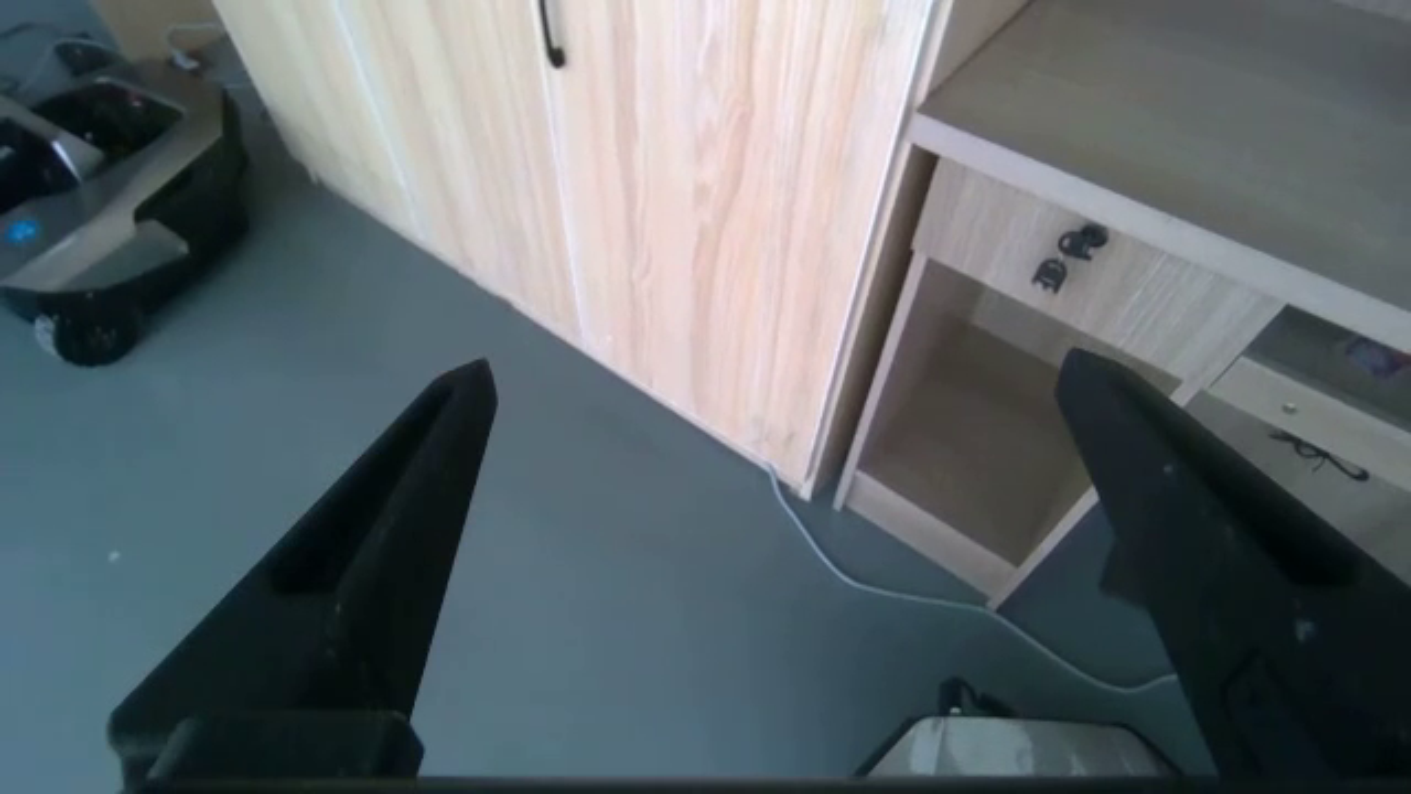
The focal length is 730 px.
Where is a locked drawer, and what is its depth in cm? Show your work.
Location: (1138, 298)
Endpoints: (927, 204), (1229, 339)
Size in the image = √((1229 - 927)² + (339 - 204)²) = 331 px
Physical size ≈ 28.1 cm
Distance from the camera = focal length × physical size / size in the image = 730 × 28.1 / 331 = 62.0 cm
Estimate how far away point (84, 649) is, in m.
1.047
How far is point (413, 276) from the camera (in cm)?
152.5
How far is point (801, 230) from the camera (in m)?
0.792
